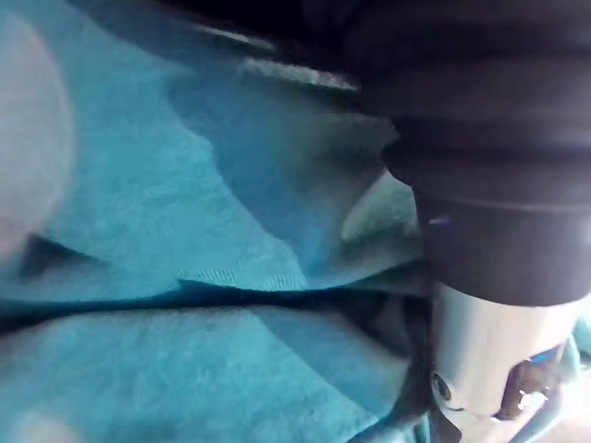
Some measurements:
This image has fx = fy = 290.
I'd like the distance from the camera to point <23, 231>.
Somewhere near 7.4 centimetres.
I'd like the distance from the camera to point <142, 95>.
Somewhere near 7.2 centimetres.
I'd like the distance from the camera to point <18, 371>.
Somewhere near 6.6 centimetres.
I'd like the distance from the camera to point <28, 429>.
Somewhere near 6.2 centimetres.
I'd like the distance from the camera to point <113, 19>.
Somewhere near 7.0 centimetres.
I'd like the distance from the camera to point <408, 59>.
Somewhere near 5.9 centimetres.
